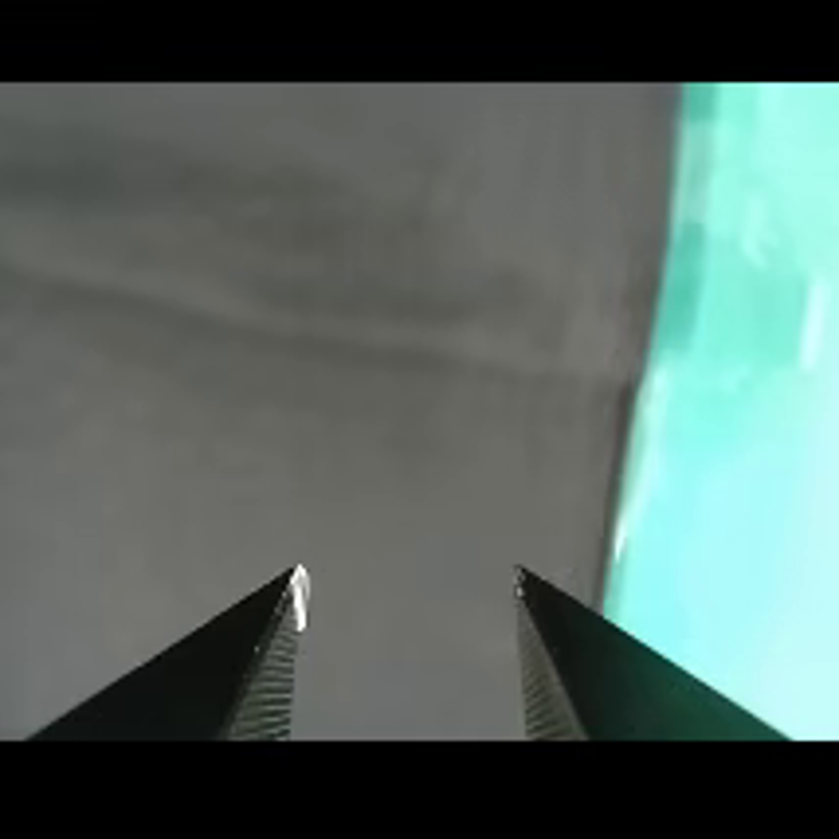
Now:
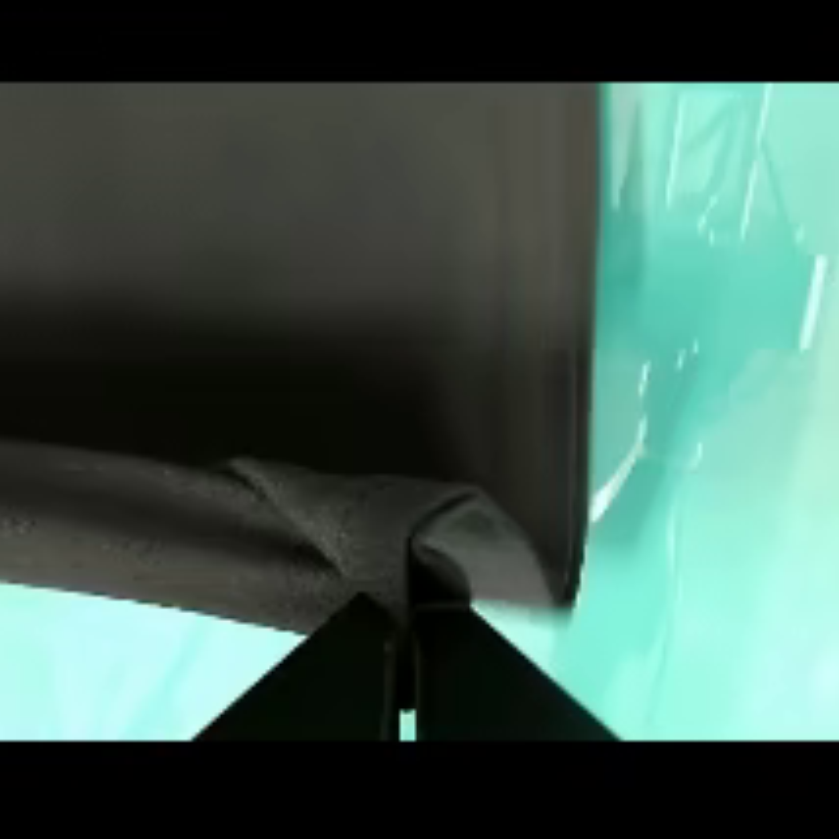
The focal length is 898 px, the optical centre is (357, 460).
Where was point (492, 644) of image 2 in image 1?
on the gripper
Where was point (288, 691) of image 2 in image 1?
on the gripper
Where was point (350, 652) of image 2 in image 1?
on the gripper
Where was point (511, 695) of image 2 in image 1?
on the gripper
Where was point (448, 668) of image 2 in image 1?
on the gripper
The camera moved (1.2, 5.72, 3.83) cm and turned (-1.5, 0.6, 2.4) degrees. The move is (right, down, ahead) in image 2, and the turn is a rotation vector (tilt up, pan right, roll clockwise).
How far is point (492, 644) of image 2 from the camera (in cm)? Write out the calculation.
In image 1: it moves with the camera, so can't triangulate
Depth ≈ 12.9 cm
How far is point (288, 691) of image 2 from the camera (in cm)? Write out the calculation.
In image 1: it moves with the camera, so can't triangulate
Depth ≈ 11.5 cm
